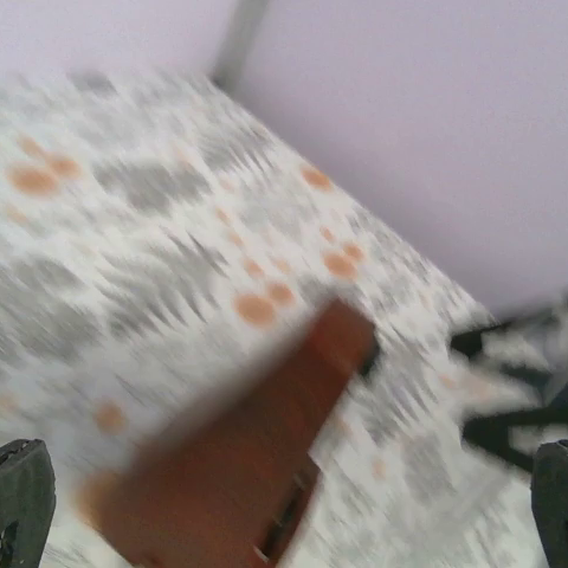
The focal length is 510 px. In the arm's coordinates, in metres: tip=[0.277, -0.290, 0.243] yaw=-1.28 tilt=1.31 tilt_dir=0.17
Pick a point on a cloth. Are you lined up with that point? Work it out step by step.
Cloth: pixel (63, 237)
Spot straight below the gripper: below the image
Error right in the image ≈ -0.110 m
Error up in the image ≈ 0.309 m
Image right, in the arm's axes = (cos(yaw), sin(yaw)) = (cos(-1.28), sin(-1.28)) = (0.287, -0.958)
Image up, in the arm's axes = (-sin(yaw), cos(yaw)) = (0.958, 0.287)
Move = error right · image right + error up · image up = -0.110 · (0.287, -0.958) + 0.309 · (0.958, 0.287) = (0.264, 0.194) m
New position = tip + move = (0.277, -0.290) + (0.264, 0.194) = (0.541, -0.096) m
Distance to move = √(0.264² + 0.194²) = 0.328 m
Lined up (within 0.02 m)? 0.328 ≥ 0.02, so no
